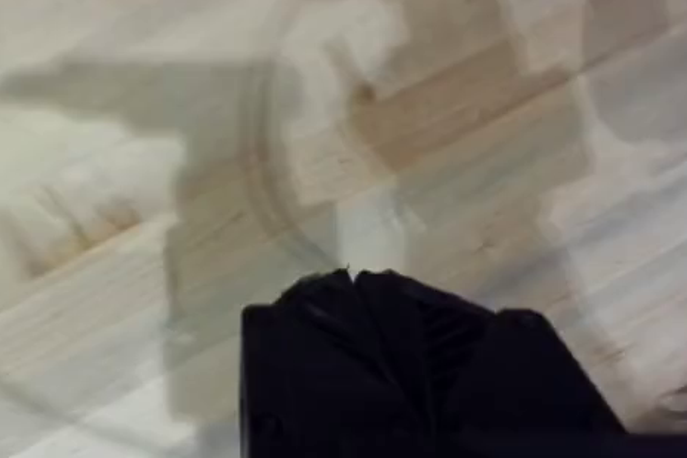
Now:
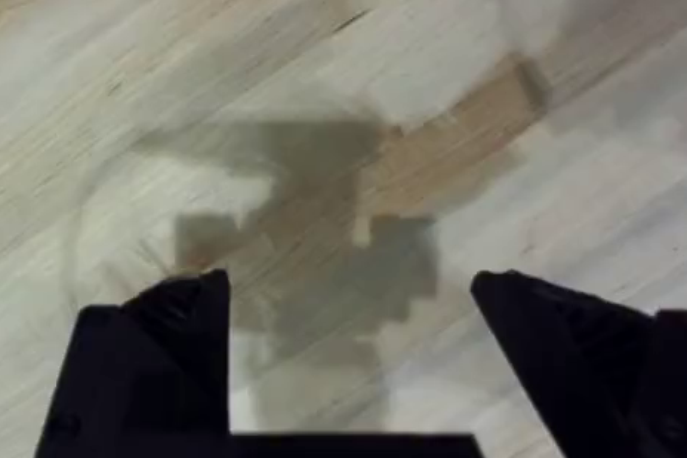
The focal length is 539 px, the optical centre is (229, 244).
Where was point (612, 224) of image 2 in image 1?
[567, 230]
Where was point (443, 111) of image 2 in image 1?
[422, 81]
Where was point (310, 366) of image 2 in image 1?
[237, 356]
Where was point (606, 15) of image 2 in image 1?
[600, 3]
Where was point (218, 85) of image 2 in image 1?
[168, 1]
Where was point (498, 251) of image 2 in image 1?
[454, 245]
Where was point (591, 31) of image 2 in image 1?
[583, 18]
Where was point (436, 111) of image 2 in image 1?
[414, 79]
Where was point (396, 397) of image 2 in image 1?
hidden
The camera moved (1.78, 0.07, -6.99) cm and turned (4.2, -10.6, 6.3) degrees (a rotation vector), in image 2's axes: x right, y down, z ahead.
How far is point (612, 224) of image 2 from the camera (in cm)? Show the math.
Same point in image 1: (567, 230)
Lens distortion: small
Corrected for the turn = (567, 230) rotated by (-4.2, 10.6, -6.3) degrees = (723, 222)
Parallax in x = 723 - 612 = 111 px
Pixels from centre = 723 - 229 = 494 px
Depth = (focal length * move right - pixels from centre * move ahead) / parallax = (539 * 1.78 - 494 * (-6.99)) / 111 = (959.42 - (-3453.06)) / 111 = 4412.48 / 111 = 39.8 cm
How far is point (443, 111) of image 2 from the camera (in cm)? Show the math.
Same point in image 1: (422, 81)
Lens distortion: small
Corrected for the turn = (422, 81) rotated by (-4.2, 10.6, -6.3) degrees = (519, 84)
Parallax in x = 519 - 443 = 76 px
Pixels from centre = 519 - 229 = 290 px
Depth = (focal length * move right - pixels from centre * move ahead) / parallax = (539 * 1.78 - 290 * (-6.99)) / 76 = (959.42 - (-2027.1)) / 76 = 2986.52 / 76 = 39.3 cm
